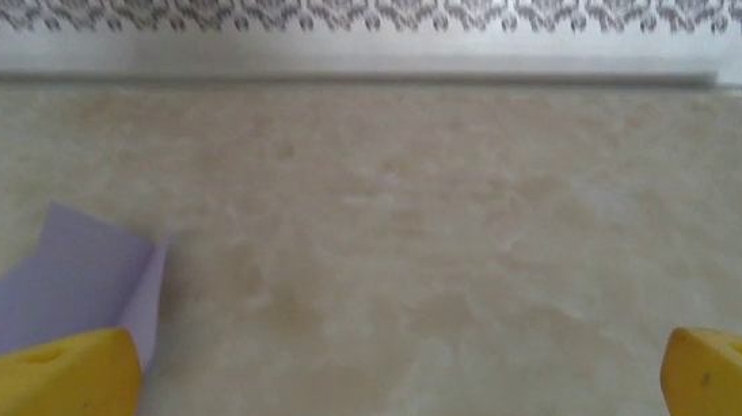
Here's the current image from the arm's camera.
lateral correction for the lavender paper plane @ (92, 277): left
fingertip plane to the lavender paper plane @ (92, 277) (cm): 16.8
